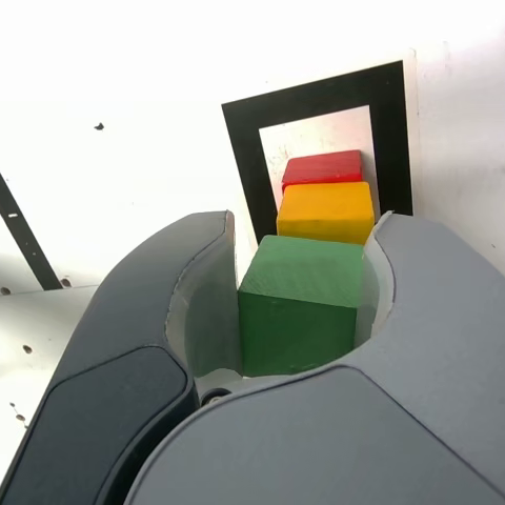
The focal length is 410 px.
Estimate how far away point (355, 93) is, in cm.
21.7
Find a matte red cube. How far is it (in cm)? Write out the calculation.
Location: (334, 167)
Opposite edges: (284, 174), (360, 165)
Size in pixels = √((360 − 284)² + (174 − 165)²) = 77 px
Real size ≈ 3.9 cm
Distance = focal length × real size ÷ size in pixels = 410 × 3.9 ÷ 77 = 20.8 cm
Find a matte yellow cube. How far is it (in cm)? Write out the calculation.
Location: (334, 213)
Opposite edges: (279, 213), (372, 213)
Size in pixels = 372 − 279 = 93 px
Real size ≈ 3.9 cm
Distance = focal length × real size ÷ size in pixels = 410 × 3.9 ÷ 93 = 17.2 cm
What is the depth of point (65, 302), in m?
0.342
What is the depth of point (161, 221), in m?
0.282
